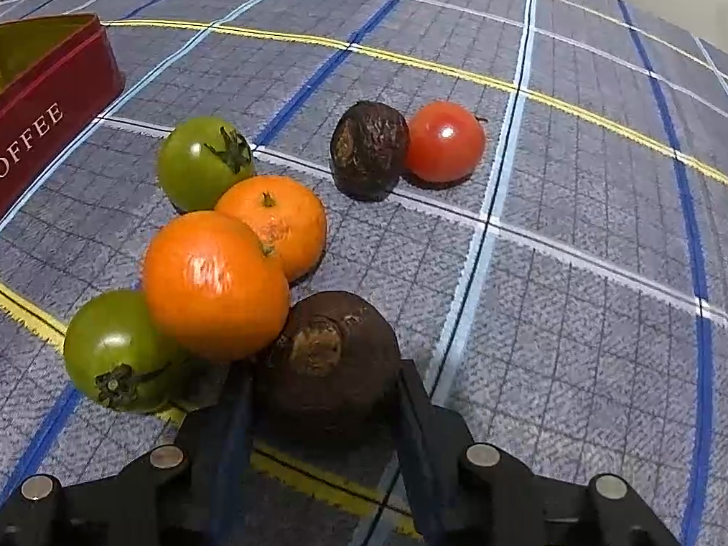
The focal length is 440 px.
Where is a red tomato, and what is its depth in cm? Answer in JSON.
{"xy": [446, 137], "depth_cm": 15.5}
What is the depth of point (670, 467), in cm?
10.0
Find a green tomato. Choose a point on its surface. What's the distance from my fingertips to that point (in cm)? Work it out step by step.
Where the fingertips would meet: at (325, 381), depth ≈ 12.9 cm
Green tomato: at (203, 156), depth ≈ 14.5 cm
Ahead = object depth - fingertip depth = 14.5 - 12.9 = 1.6 cm
Right of the fingertips ≈ -4.2 cm
Down from the fingertips ≈ -7.2 cm
Total distance = √(ahead² + right² + down²) = √(1.6² + (-4.2)² + (-7.2)²) = 8.5 cm
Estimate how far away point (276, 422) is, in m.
0.106
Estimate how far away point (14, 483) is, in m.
0.106
